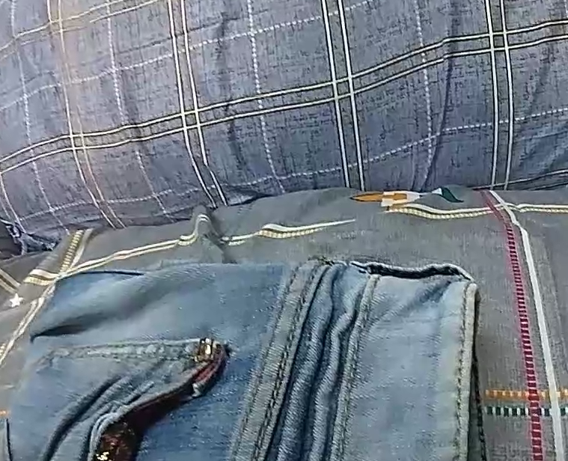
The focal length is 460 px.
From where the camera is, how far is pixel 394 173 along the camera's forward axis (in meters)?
0.449

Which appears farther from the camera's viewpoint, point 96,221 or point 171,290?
point 96,221

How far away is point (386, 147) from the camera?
43.7cm

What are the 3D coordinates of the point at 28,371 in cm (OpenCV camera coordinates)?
(-12.6, 6.0, 19.3)

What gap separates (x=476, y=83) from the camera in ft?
1.282

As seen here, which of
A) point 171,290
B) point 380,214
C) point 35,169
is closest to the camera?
point 171,290

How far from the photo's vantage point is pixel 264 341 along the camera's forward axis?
162 mm

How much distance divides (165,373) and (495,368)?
0.518 ft

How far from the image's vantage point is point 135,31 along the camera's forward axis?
17.98 inches

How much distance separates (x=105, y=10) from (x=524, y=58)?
43.0 cm

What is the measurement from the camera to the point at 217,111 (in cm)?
45.6

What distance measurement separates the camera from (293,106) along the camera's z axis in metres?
0.439

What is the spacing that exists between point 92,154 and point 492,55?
0.427 metres

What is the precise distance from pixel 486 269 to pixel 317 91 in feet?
0.790

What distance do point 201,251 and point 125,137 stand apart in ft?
0.621

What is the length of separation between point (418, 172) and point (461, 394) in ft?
1.127

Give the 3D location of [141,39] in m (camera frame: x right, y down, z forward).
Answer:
(-0.152, -0.218, 0.458)

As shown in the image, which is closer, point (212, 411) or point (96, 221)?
point (212, 411)

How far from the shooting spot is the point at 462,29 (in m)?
0.381

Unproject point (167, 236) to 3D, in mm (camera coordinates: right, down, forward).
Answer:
(-116, 3, 455)

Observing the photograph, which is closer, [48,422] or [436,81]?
[48,422]

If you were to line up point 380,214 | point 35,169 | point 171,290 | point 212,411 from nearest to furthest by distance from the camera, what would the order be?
point 212,411, point 171,290, point 380,214, point 35,169

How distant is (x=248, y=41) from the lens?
435 millimetres
